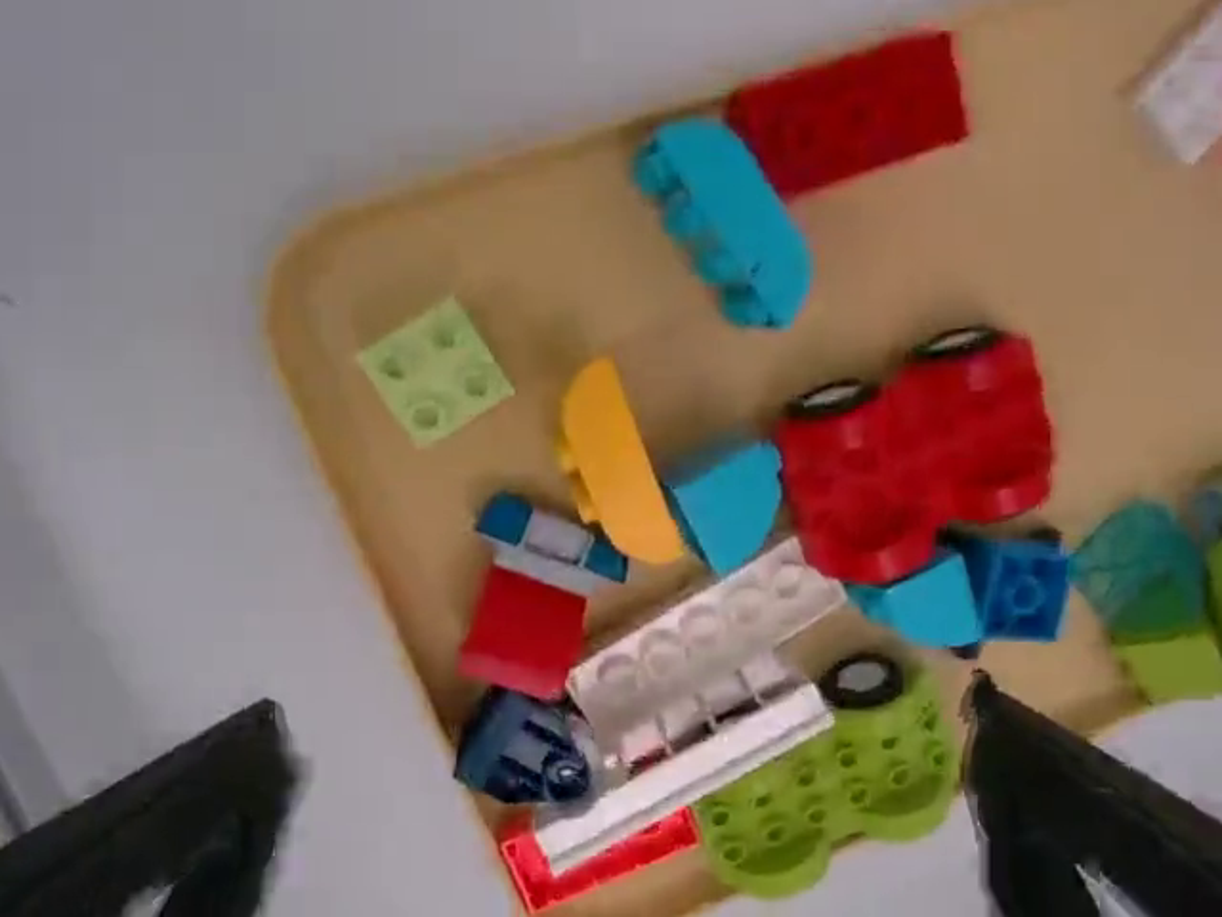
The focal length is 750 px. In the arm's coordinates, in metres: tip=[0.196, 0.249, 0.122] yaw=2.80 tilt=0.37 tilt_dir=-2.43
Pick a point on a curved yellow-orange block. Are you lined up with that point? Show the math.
Curved yellow-orange block: at (615, 461)
Where the gripper would land: (544, 514)
Error right in the picture ≈ 0.019 m
Error up in the picture ≈ 0.018 m
Picture right, in the arm's axes = (cos(yaw), sin(yaw)) = (cos(2.80), sin(2.80)) = (-0.942, 0.335)
Picture up, in the arm's axes = (-sin(yaw), cos(yaw)) = (-0.335, -0.942)
Move = error right × picture right + error up × picture up = 0.019 × (-0.942, 0.335) + 0.018 × (-0.335, -0.942) = (-0.024, -0.011) m
New position = tip + move = (0.196, 0.249) + (-0.024, -0.011) = (0.172, 0.238) m
Length of the move = √((-0.024)² + (-0.011)²) = 0.026 m
Lined up (within 0.02 m)? 0.026 ≥ 0.02, so no
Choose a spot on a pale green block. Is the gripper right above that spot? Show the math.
Pale green block: at (436, 373)
Where the gripper would land: (544, 514)
Error right in the picture ≈ -0.030 m
Error up in the picture ≈ 0.043 m
Picture right, in the arm's axes = (cos(yaw), sin(yaw)) = (cos(2.80), sin(2.80)) = (-0.942, 0.335)
Picture up, in the arm's axes = (-sin(yaw), cos(yaw)) = (-0.335, -0.942)
Move = error right × picture right + error up × picture up = -0.030 × (-0.942, 0.335) + 0.043 × (-0.335, -0.942) = (0.014, -0.051) m
New position = tip + move = (0.196, 0.249) + (0.014, -0.051) = (0.210, 0.198) m
Length of the move = √(0.014² + (-0.051)²) = 0.053 m
Lined up (within 0.02 m)? 0.053 ≥ 0.02, so no
